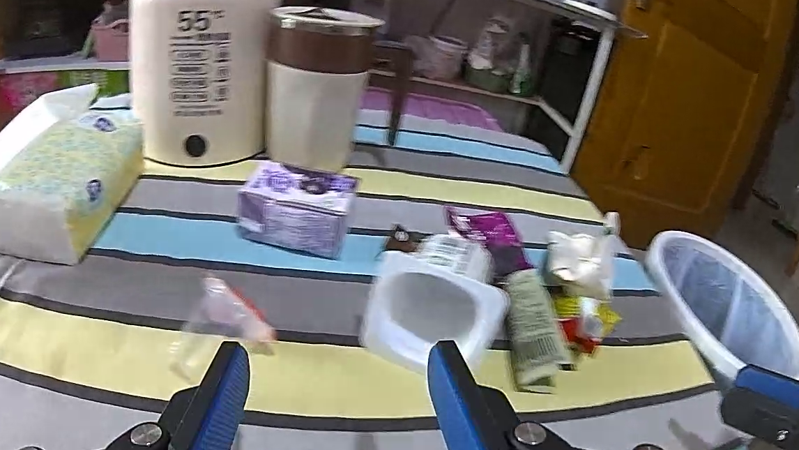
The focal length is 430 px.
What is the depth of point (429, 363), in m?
0.118
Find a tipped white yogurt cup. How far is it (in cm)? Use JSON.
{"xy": [434, 312], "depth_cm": 20.7}
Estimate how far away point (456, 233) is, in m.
0.281
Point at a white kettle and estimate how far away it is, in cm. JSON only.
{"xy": [204, 65], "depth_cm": 31.4}
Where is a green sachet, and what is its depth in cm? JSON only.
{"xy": [537, 333], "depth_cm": 22.6}
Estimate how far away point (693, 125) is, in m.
1.053
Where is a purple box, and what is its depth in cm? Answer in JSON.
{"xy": [298, 208], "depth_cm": 26.6}
